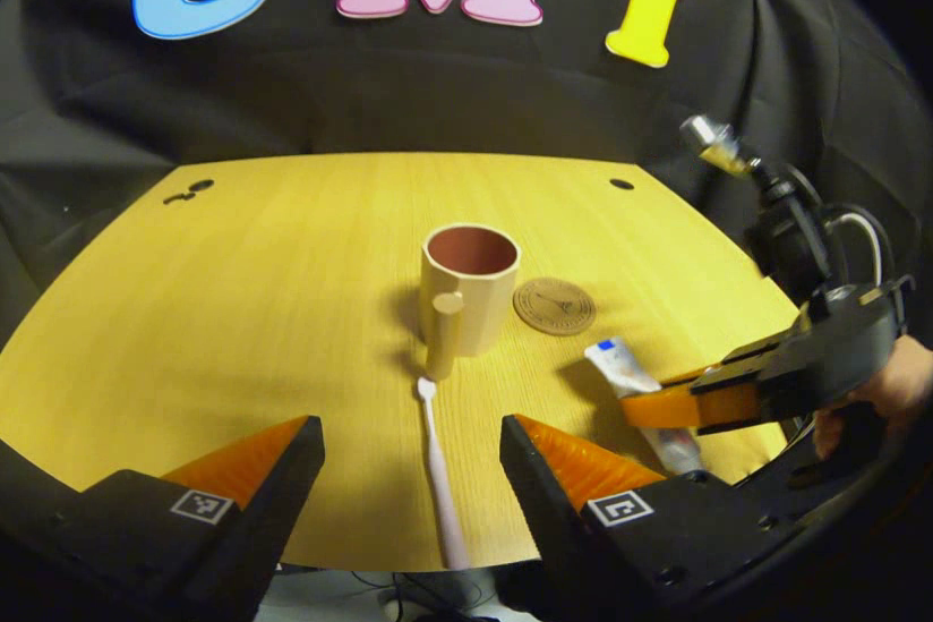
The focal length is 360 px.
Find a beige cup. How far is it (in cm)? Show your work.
Location: (469, 252)
Edge pixels: (420, 281), (511, 297)
Size in pixels = sqrt((511 - 420)^2 + (297 - 281)^2) = 92 px
Real size: about 7.1 cm
Distance = focal length * real size / size in pixels = 360 * 7.1 / 92 = 27.8 cm
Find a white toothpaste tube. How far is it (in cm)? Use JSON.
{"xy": [675, 444], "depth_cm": 17.9}
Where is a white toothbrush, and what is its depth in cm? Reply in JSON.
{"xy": [434, 465], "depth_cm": 21.1}
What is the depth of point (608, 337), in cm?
31.6
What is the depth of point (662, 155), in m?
0.683
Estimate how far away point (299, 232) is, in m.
0.460
